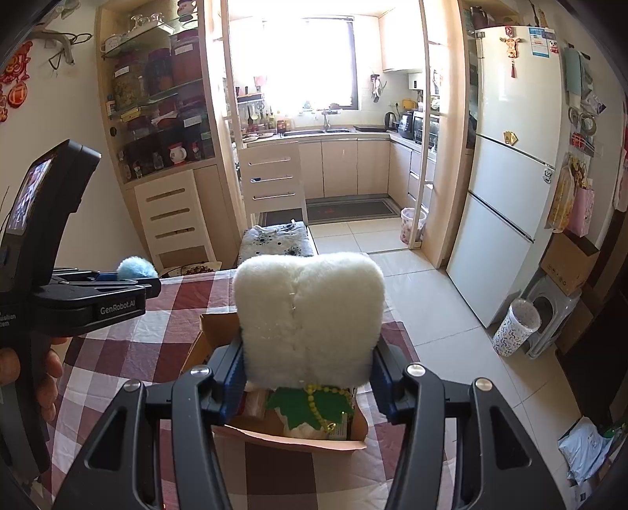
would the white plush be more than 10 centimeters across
no

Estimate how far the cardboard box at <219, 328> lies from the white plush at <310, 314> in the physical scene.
27.6 centimeters

